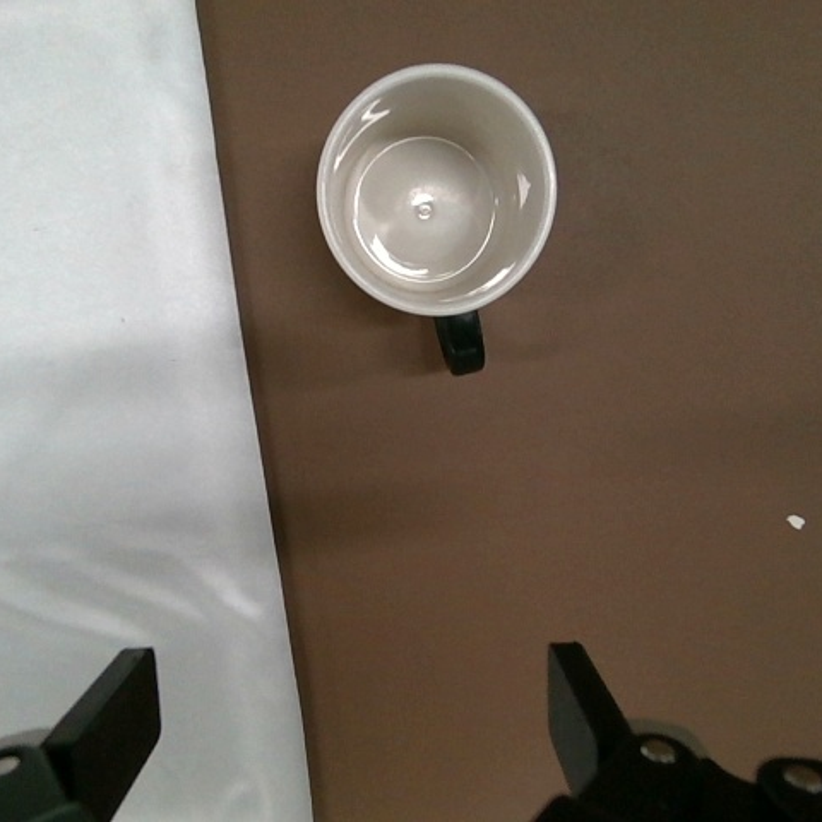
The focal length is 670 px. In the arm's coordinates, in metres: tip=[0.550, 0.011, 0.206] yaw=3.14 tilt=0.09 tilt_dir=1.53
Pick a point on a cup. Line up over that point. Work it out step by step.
Cup: at (437, 175)
Going straight down, the gripper lands at: (375, 441)
Gap right in the image ≈ 0.035 m
Gap up in the image ≈ 0.141 m
Image right, in the arm's axes = (cos(yaw), sin(yaw)) = (cos(3.14), sin(3.14)) = (-1.000, 0.002)
Image up, in the arm's axes = (-sin(yaw), cos(yaw)) = (-0.002, -1.000)
Move = gap right × image right + gap up × image up = 0.035 × (-1.000, 0.002) + 0.141 × (-0.002, -1.000) = (-0.035, -0.141) m
Goal = tip + move = (0.550, 0.011) + (-0.035, -0.141) = (0.515, -0.130) m
Distance to move = √((-0.035)² + (-0.141)²) = 0.145 m
Lined up already (within 0.02 m)? 0.145 ≥ 0.02, so no
